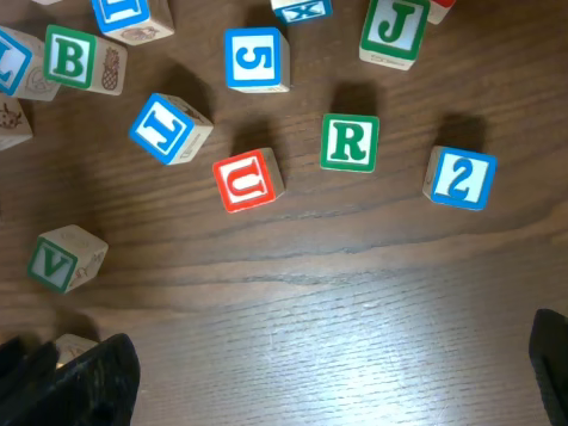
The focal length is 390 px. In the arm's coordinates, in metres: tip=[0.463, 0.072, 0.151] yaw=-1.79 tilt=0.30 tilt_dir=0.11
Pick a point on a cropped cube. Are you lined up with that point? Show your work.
Cropped cube: at (171, 130)
Going straight down, the gripper lands at: (345, 232)
Gap right in the image ≈ -0.098 m
Gap up in the image ≈ 0.062 m
Image right, in the arm's axes = (cos(yaw), sin(yaw)) = (cos(-1.79), sin(-1.79)) = (-0.217, -0.976)
Image up, in the arm's axes = (-sin(yaw), cos(yaw)) = (0.976, -0.217)
Move = gap right × image right + gap up × image up = -0.098 × (-0.217, -0.976) + 0.062 × (0.976, -0.217) = (0.082, 0.082) m
New position = tip + move = (0.463, 0.072) + (0.082, 0.082) = (0.545, 0.154) m
Distance to move = √(0.082² + 0.082²) = 0.116 m
Lined up (within 0.02 m)? 0.116 ≥ 0.02, so no
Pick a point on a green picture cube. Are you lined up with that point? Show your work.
Green picture cube: at (351, 130)
Going straight down, the gripper lands at: (345, 232)
Gap right in the image ≈ 0.004 m
Gap up in the image ≈ 0.061 m
Image right, in the arm's axes = (cos(yaw), sin(yaw)) = (cos(-1.79), sin(-1.79)) = (-0.217, -0.976)
Image up, in the arm's axes = (-sin(yaw), cos(yaw)) = (0.976, -0.217)
Move = gap right × image right + gap up × image up = 0.004 × (-0.217, -0.976) + 0.061 × (0.976, -0.217) = (0.059, -0.017) m
New position = tip + move = (0.463, 0.072) + (0.059, -0.017) = (0.522, 0.055) m
Distance to move = √(0.059² + (-0.017)²) = 0.061 m
Lined up (within 0.02 m)? 0.061 ≥ 0.02, so no
